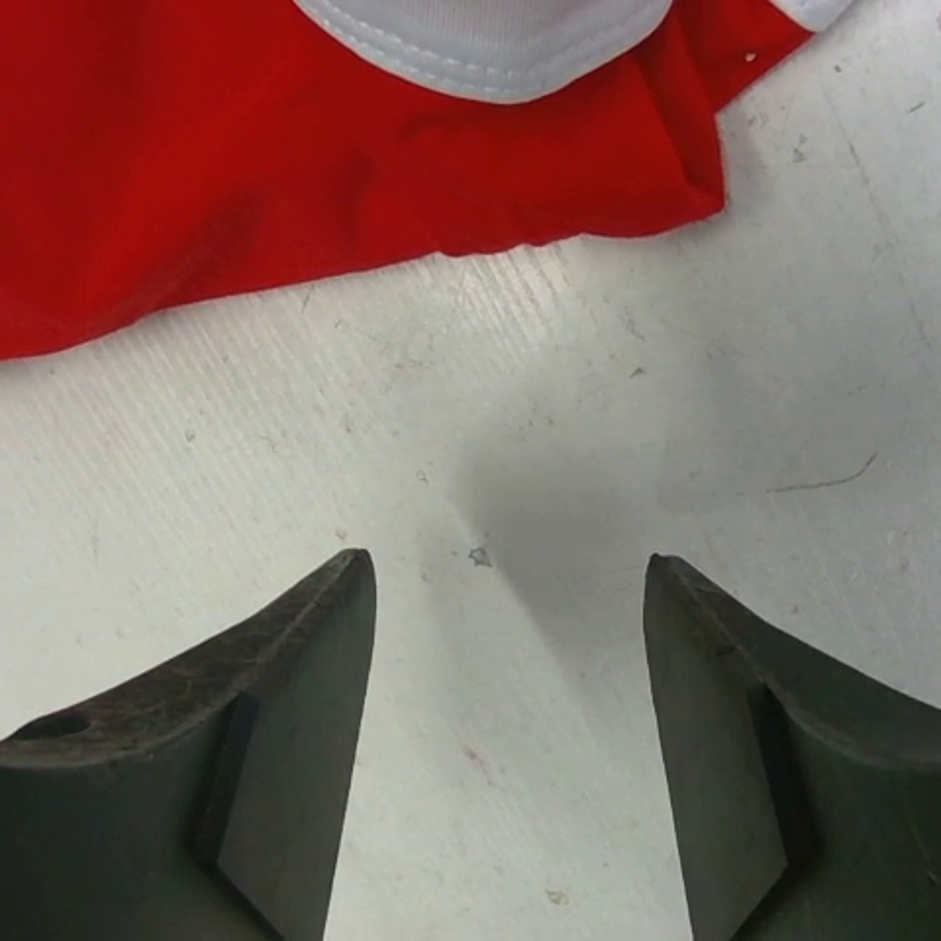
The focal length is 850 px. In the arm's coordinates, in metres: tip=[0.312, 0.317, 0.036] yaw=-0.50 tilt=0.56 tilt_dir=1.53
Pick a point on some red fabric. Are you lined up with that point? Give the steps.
Red fabric: at (6, 171)
Spot straight below the gripper: (538, 520)
Offset right in the image ≈ -0.086 m
Offset up in the image ≈ 0.066 m
Image right, in the arm's axes = (cos(yaw), sin(yaw)) = (cos(-0.50), sin(-0.50)) = (0.878, -0.479)
Image up, in the arm's axes = (-sin(yaw), cos(yaw)) = (0.479, 0.878)
Move = offset right · image right + offset up · image up = -0.086 · (0.878, -0.479) + 0.066 · (0.479, 0.878) = (-0.044, 0.099) m
Goal = tip + move = (0.312, 0.317) + (-0.044, 0.099) = (0.268, 0.416) m
Distance to move = √((-0.044)² + 0.099²) = 0.108 m
Lined up (within 0.02 m)? 0.108 ≥ 0.02, so no
